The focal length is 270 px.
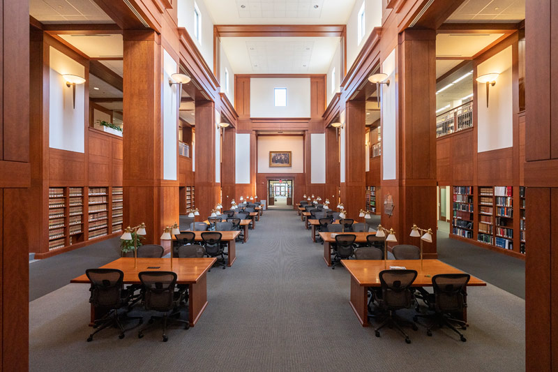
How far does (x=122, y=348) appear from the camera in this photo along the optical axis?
12.0ft

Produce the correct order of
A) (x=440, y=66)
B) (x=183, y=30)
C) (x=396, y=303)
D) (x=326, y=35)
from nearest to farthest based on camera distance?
(x=396, y=303)
(x=183, y=30)
(x=440, y=66)
(x=326, y=35)

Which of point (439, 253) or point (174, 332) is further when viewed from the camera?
point (439, 253)

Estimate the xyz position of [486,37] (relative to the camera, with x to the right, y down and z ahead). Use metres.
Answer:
(6.56, -4.70, 8.60)

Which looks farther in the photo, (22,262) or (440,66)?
(440,66)

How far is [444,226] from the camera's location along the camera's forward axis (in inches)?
576

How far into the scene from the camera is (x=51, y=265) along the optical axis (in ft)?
23.9

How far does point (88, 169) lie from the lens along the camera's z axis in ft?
31.2

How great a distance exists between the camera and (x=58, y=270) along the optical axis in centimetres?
690

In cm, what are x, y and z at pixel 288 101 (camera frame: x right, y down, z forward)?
(72, -644, 2077)

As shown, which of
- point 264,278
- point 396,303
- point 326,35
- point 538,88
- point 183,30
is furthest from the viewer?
point 326,35

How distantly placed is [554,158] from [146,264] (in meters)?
5.64

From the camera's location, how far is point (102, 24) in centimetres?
729

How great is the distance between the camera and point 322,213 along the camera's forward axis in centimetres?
1188

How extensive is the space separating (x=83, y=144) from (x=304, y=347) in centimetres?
976

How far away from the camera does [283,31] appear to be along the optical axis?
550 inches

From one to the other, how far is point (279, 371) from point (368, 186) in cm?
2018

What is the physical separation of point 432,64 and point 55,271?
11.0 m

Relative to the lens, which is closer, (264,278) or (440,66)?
(264,278)

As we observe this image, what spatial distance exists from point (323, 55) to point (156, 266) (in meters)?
16.7

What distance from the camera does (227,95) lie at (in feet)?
54.6

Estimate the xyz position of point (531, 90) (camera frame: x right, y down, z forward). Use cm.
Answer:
(234, -89, 252)

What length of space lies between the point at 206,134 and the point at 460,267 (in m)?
11.1
